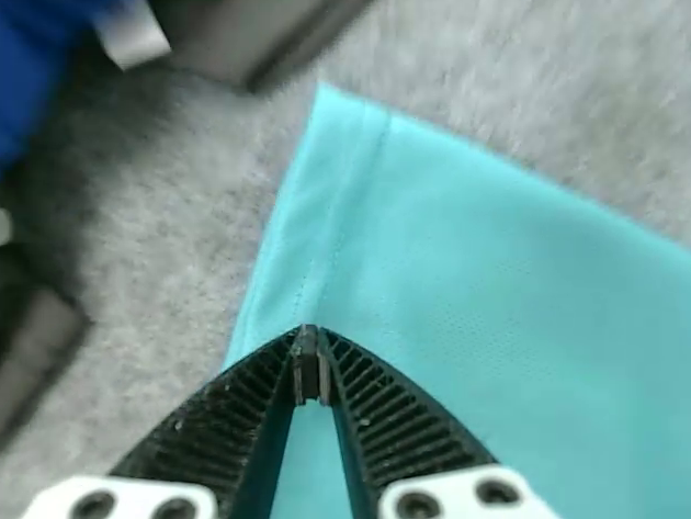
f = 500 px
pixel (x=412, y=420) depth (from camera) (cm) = 9.2
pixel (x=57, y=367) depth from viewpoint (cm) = 13.5
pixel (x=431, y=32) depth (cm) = 13.2
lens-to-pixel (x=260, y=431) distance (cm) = 9.0
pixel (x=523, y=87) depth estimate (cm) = 13.6
